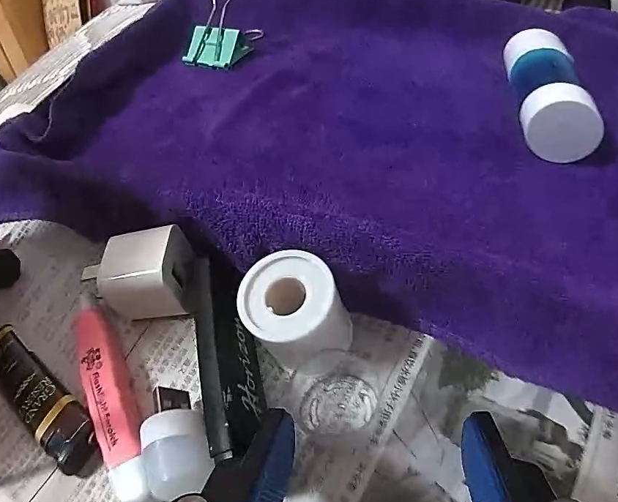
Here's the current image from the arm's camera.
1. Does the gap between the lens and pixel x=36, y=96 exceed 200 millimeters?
yes
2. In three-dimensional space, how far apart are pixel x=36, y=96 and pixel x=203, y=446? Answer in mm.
358 millimeters
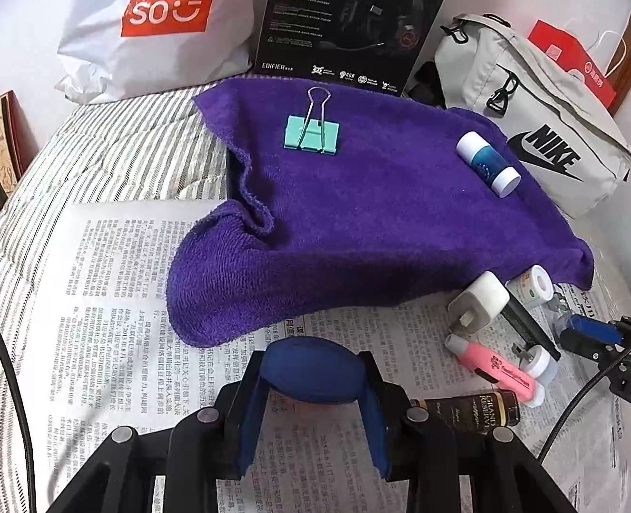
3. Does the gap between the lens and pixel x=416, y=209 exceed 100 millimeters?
yes
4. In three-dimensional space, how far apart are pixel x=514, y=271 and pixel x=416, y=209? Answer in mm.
88 millimeters
